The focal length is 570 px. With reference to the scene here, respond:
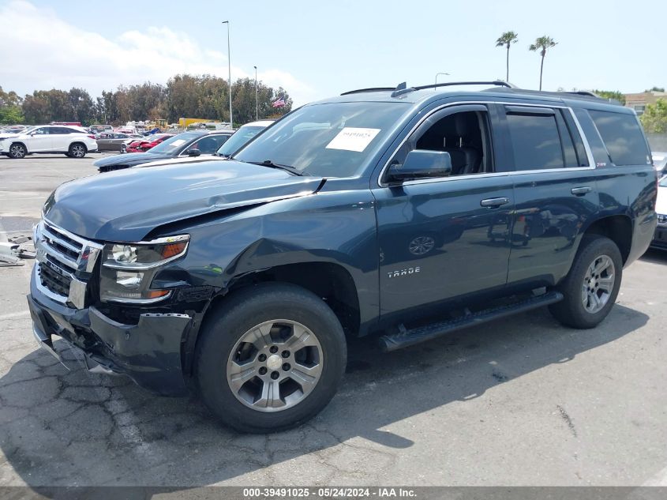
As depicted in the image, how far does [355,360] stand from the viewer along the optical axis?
4.38m

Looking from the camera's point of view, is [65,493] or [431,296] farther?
[431,296]

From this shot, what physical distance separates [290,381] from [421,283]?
1.05 metres

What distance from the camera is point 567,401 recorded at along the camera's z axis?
12.5 ft

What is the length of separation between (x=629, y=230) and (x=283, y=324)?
12.0 ft

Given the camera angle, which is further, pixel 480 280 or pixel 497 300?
pixel 497 300

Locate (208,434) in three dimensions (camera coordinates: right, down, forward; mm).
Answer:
(-720, 1061, 3303)

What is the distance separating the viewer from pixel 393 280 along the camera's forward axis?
358cm

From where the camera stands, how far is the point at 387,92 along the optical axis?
4.45m

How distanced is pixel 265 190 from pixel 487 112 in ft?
6.45

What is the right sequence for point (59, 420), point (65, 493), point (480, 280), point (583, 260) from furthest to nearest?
point (583, 260)
point (480, 280)
point (59, 420)
point (65, 493)

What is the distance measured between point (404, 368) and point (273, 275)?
1453 mm

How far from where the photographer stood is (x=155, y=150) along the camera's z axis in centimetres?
1206

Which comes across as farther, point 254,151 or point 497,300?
point 497,300

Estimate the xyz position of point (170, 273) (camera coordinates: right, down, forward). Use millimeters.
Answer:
(-812, 118, 2844)

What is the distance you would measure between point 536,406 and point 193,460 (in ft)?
7.17

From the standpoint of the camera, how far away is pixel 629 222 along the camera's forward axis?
5.21m

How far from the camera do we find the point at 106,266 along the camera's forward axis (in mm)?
2863

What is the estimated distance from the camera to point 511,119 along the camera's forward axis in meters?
4.37

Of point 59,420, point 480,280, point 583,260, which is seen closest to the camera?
point 59,420

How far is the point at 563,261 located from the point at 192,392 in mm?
3070

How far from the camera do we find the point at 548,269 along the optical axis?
458 centimetres

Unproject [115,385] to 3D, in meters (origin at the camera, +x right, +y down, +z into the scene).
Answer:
(-1.46, 0.91, 3.84)
